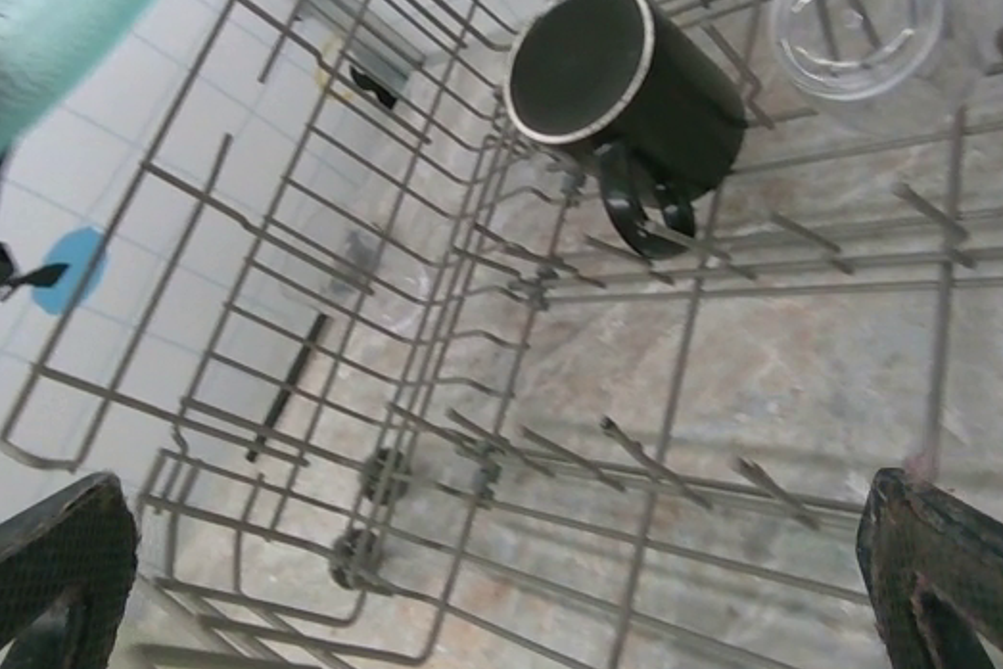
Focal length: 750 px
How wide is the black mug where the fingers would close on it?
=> 74 mm
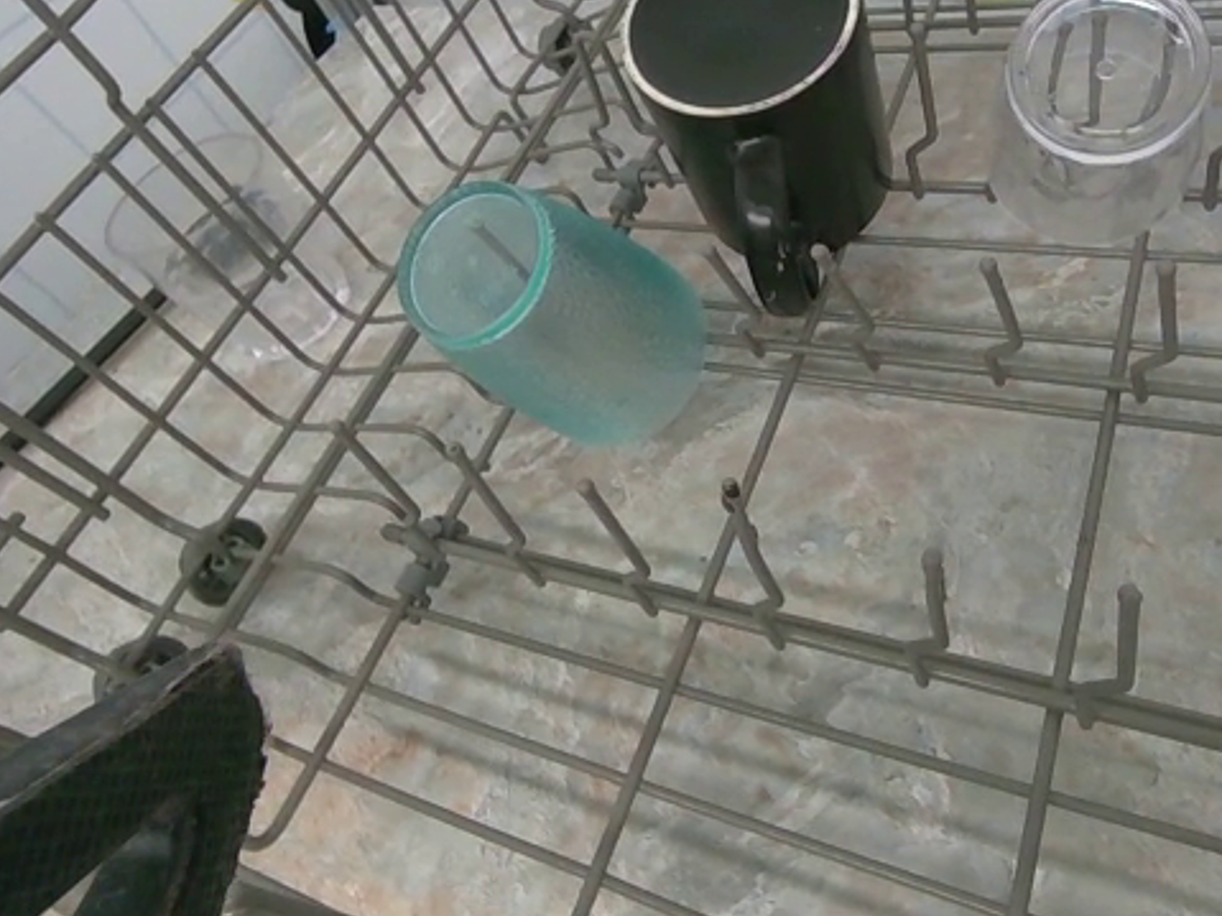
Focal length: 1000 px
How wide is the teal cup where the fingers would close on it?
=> 65 mm
